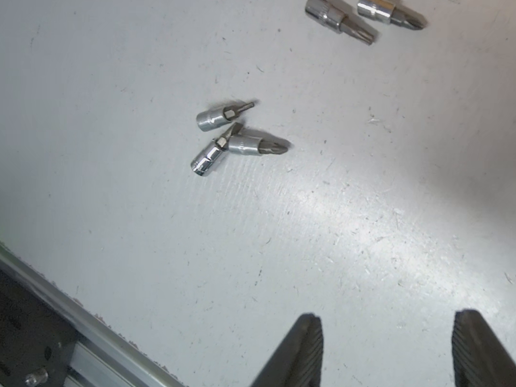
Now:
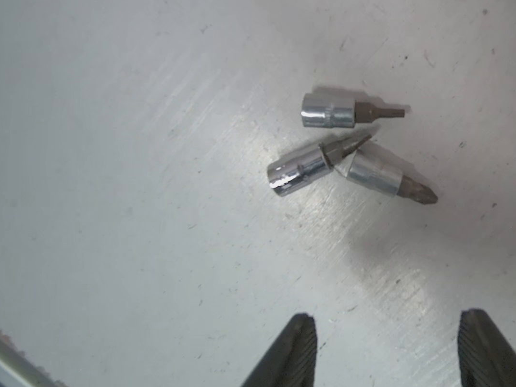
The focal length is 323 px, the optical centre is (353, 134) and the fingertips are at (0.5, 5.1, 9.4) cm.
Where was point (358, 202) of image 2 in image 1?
[246, 166]
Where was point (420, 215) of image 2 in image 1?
[285, 163]
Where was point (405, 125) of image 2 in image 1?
[260, 111]
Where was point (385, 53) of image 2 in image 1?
[237, 74]
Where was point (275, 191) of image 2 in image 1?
[199, 174]
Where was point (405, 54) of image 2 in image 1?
[247, 71]
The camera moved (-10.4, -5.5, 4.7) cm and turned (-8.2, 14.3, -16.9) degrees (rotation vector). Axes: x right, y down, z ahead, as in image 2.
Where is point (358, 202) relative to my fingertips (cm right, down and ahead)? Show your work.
In image 1: (246, 166)
Lens distortion: small
Corrected for the turn = (246, 166) rotated by (8.2, -14.3, 16.9) degrees = (148, 71)
Shift in x = 148 - 358 = -210 px
Pixels from centre = 148 - 353 = -205 px
Depth = (focal length * move right - pixels from centre * move ahead) / shift = (323 * (-10.4) - (-205) * 4.7) / (-210) = (-3359.2 - (-963.5)) / (-210) = -2395.7 / (-210) = 11.4 cm
Right of the camera ~ 0.2 cm
Down from the camera ~ 2.2 cm
Offset = (right, down, depth) - fingertips = (0.2, 2.2, 11.4) - (0.5, 5.1, 9.4) = (-0.3, -2.9, 2.0) cm
Would the fingertips close on that exact spot? no
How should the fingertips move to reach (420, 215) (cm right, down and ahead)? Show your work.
In image 1: (285, 163)
Lens distortion: small
Corrected for the turn = (285, 163) rotated by (8.2, -14.3, 16.9) degrees = (196, 82)
Shift in x = 196 - 420 = -224 px
Pixels from centre = 196 - 353 = -157 px
Depth = (focal length * move right - pixels from centre * move ahead) / shift = (323 * (-10.4) - (-157) * 4.7) / (-224) = (-3359.2 - (-737.9)) / (-224) = -2621.3 / (-224) = 11.7 cm
Right of the camera ~ 2.4 cm
Down from the camera ~ 2.7 cm
Offset = (right, down, depth) - fingertips = (2.4, 2.7, 11.7) - (0.5, 5.1, 9.4) = (1.9, -2.4, 2.3) cm
Would the fingertips close on that exact spot? no
